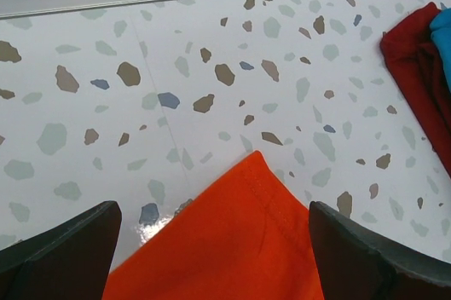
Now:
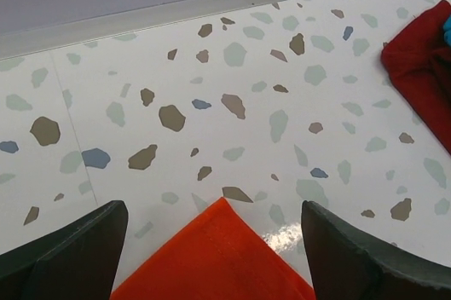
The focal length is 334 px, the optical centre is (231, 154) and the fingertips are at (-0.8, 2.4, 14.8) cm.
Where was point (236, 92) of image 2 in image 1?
[272, 59]
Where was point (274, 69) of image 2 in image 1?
[301, 44]
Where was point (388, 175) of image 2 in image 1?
[376, 136]
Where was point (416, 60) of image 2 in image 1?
[406, 50]
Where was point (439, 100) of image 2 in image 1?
[419, 84]
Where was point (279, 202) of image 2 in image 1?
[300, 147]
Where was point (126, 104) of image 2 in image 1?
[190, 59]
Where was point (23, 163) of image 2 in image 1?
[114, 98]
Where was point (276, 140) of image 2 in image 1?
[300, 100]
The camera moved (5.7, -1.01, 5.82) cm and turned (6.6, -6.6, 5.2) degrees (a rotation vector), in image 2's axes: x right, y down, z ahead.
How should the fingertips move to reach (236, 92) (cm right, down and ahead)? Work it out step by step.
Match in image 1: (272, 59)
Lens distortion: small
Corrected for the turn = (272, 59) rotated by (-6.6, 6.6, -5.2) degrees = (303, 93)
Shift in x = 303 − 236 = 67 px
Pixels from centre = 303 − 231 = 72 px
Depth = (focal length × move right − pixels from centre × move ahead) / shift = (334 × 5.7 − 72 × 5.82) / 67 = (1903.8 − 419.04) / 67 = 1484.76 / 67 = 22.2 cm
Right of the camera = (x − centre x) × depth / focal length = (236 − 231) × 22.2 / 334 = 0.3 cm
Down from the camera = (y − centre y) × depth / focal length = (92 − 154) × 22.2 / 334 = -4.1 cm
From the fingertips = (right, down, depth) − fingertips = (0.3, -4.1, 22.2) − (-0.8, 2.4, 14.8) = (1.1, -6.5, 7.4) cm
Would closing now pinch that exact spot? no
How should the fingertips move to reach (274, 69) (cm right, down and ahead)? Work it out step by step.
Match in image 1: (301, 44)
Lens distortion: small
Corrected for the turn = (301, 44) rotated by (-6.6, 6.6, -5.2) degrees = (331, 75)
Shift in x = 331 − 274 = 57 px
Pixels from centre = 331 − 231 = 100 px
Depth = (focal length × move right − pixels from centre × move ahead) / shift = (334 × 5.7 − 100 × 5.82) / 57 = (1903.8 − 582) / 57 = 1321.8 / 57 = 23.2 cm
Right of the camera = (x − centre x) × depth / focal length = (274 − 231) × 23.2 / 334 = 3.0 cm
Down from the camera = (y − centre y) × depth / focal length = (69 − 154) × 23.2 / 334 = -5.9 cm
From the fingertips = (right, down, depth) − fingertips = (3.0, -5.9, 23.2) − (-0.8, 2.4, 14.8) = (3.8, -8.3, 8.4) cm
Would closing now pinch that exact spot? no
